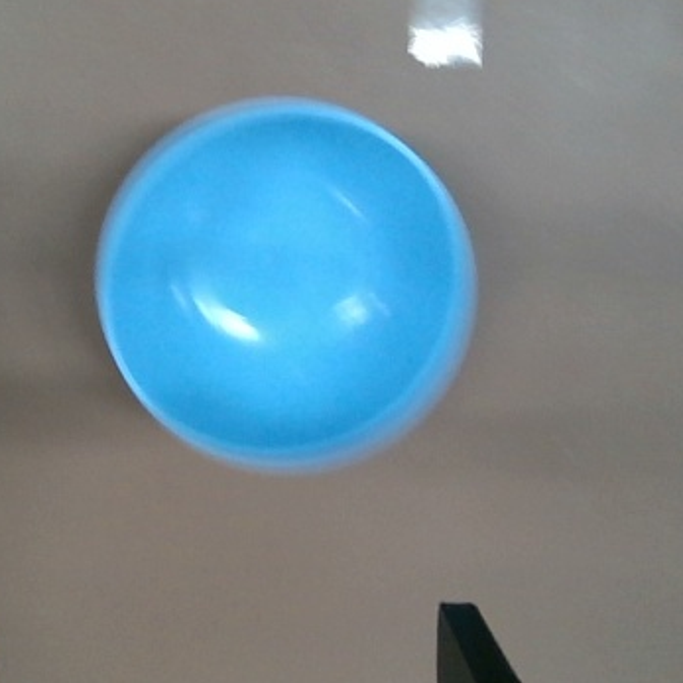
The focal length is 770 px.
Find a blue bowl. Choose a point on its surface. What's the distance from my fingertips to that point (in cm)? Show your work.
Where the fingertips would meet: at (216, 621), depth ≈ 16.4 cm
Blue bowl: at (286, 274), depth ≈ 31.8 cm
Forward = object depth - fingertip depth = 31.8 - 16.4 = 15.4 cm
Right of the fingertips ≈ 2.0 cm
Down from the fingertips ≈ -8.7 cm
Total distance = √(forward² + right² + down²) = √(15.4² + 2.0² + (-8.7)²) = 17.8 cm
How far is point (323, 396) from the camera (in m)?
0.314
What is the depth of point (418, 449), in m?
0.359
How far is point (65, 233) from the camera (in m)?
0.319
